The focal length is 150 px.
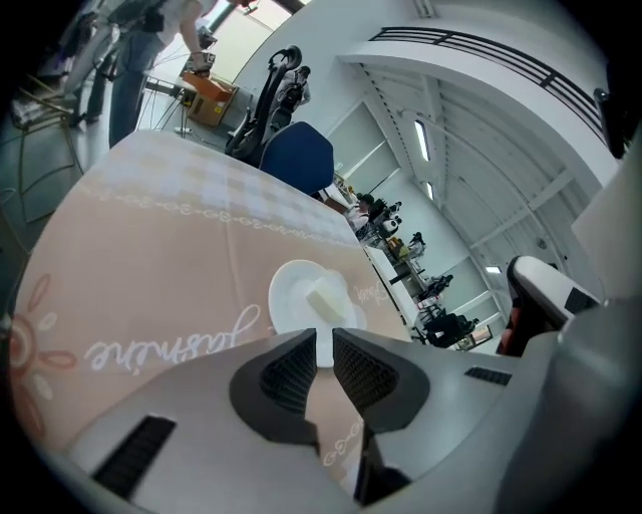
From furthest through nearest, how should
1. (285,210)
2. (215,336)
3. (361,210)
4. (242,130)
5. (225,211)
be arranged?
(361,210), (242,130), (285,210), (225,211), (215,336)

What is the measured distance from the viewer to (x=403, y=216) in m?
4.710

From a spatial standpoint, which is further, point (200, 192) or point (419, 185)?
point (419, 185)

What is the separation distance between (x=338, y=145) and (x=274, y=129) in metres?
3.121

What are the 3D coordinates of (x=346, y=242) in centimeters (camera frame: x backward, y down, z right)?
(-43.6, -3.6, 7.0)

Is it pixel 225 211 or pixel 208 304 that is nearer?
pixel 208 304

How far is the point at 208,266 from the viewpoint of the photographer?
130 mm

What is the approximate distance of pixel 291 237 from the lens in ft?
0.867

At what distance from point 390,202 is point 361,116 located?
2944 millimetres

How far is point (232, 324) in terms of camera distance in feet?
0.385

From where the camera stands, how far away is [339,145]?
134.58 inches

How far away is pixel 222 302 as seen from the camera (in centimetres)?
12.2

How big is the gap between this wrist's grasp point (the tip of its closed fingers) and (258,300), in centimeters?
8.7

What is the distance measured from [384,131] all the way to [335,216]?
4.668 m

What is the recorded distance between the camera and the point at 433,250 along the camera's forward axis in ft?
14.042

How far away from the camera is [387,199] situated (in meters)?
4.966

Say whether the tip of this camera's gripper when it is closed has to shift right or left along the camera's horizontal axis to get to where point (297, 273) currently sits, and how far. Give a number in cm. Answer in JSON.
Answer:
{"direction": "left", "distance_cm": 4.4}

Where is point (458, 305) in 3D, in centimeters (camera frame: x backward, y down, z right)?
(-396.7, 173.7, 464.8)

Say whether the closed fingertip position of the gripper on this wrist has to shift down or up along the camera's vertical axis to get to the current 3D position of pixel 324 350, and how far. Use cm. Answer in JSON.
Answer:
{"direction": "down", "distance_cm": 6.4}

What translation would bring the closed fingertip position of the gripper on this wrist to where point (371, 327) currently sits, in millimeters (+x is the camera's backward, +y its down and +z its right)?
(-157, 87, 87)

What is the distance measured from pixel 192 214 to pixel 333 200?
1.469m

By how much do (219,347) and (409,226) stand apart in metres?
5.535

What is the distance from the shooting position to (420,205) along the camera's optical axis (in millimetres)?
4399

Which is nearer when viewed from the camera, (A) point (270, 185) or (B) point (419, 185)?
(A) point (270, 185)

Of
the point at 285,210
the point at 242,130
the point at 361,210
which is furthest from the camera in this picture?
the point at 361,210

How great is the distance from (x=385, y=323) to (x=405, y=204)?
5478mm

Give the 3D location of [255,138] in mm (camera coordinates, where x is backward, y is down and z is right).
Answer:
(-712, -685, -393)
